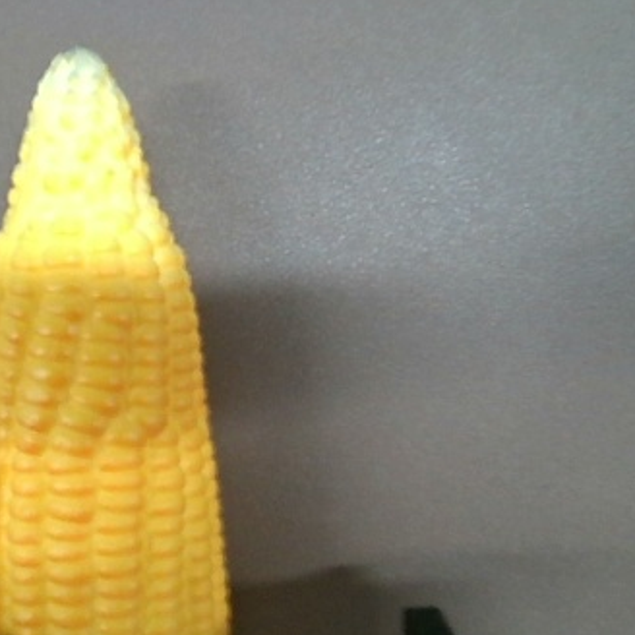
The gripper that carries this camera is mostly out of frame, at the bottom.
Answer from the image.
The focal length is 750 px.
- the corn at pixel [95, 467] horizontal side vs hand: left
